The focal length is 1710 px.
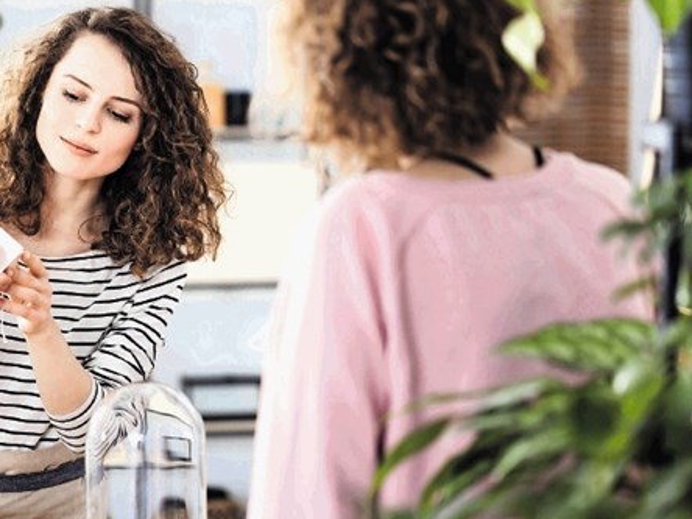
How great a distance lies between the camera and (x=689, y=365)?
4.08 feet

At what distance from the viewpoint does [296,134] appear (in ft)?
5.44

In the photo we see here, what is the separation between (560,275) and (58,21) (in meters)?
1.53

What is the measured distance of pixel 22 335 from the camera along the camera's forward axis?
8.96 ft

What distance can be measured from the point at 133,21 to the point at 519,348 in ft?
5.63

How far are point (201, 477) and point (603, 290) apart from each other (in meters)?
1.01

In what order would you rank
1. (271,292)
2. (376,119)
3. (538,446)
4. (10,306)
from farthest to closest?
1. (271,292)
2. (10,306)
3. (376,119)
4. (538,446)

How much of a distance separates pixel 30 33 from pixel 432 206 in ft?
5.07

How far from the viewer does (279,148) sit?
5.94 metres

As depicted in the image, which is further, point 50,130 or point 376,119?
point 50,130

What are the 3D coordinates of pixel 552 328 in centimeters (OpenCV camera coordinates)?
(15, 5, 125)

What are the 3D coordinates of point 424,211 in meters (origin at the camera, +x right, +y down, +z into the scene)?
(0.07, -0.04, 1.52)

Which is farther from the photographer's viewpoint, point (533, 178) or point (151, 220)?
point (151, 220)

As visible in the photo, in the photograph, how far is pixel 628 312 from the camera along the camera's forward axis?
1.65 m

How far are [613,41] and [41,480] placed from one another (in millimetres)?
3418

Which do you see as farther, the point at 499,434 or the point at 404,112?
the point at 404,112

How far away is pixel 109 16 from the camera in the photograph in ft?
9.24

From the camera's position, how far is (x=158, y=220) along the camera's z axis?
281 cm

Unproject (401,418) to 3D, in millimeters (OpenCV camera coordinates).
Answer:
(49, 141, 1518)

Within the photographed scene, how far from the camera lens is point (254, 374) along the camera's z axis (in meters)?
5.91

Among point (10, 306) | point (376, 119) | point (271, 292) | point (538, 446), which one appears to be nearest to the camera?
point (538, 446)

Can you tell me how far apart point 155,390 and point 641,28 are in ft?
12.7

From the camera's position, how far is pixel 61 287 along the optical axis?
2796mm
